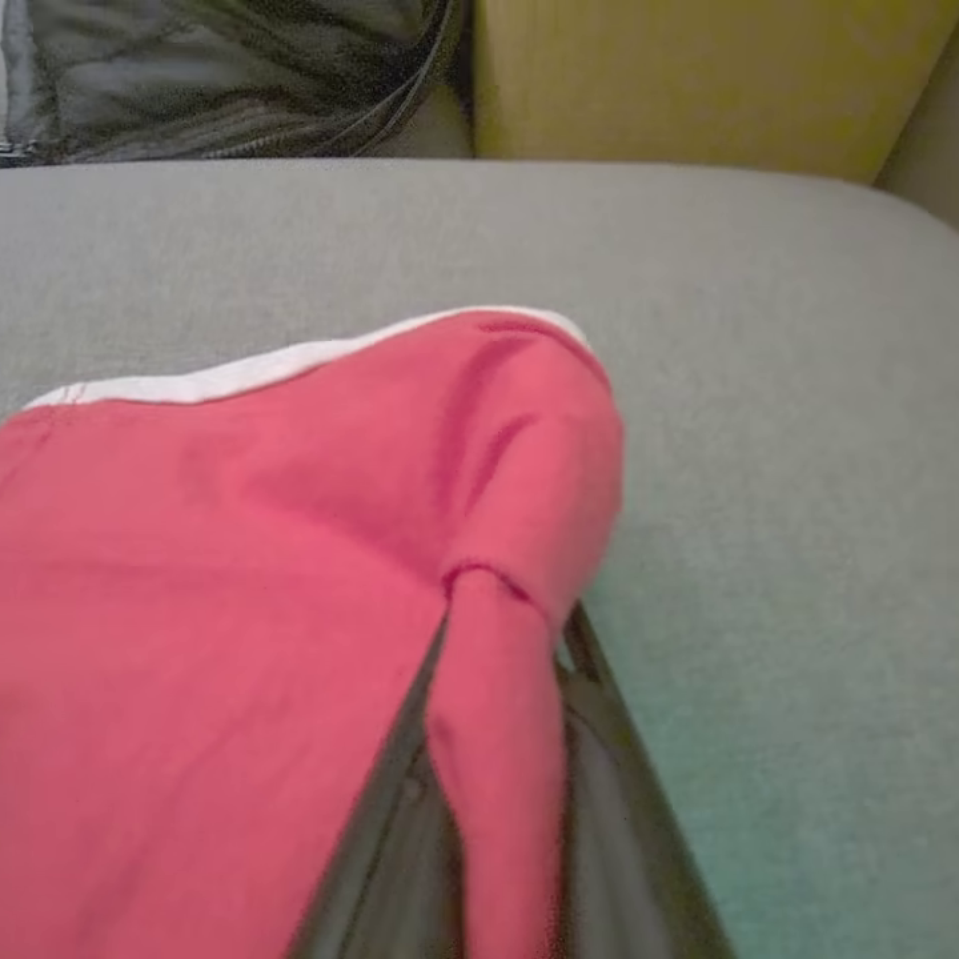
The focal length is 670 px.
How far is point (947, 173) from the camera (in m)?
0.423
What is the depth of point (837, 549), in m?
0.210
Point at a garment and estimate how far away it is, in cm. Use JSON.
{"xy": [144, 77], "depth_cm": 38.2}
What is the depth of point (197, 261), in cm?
27.4
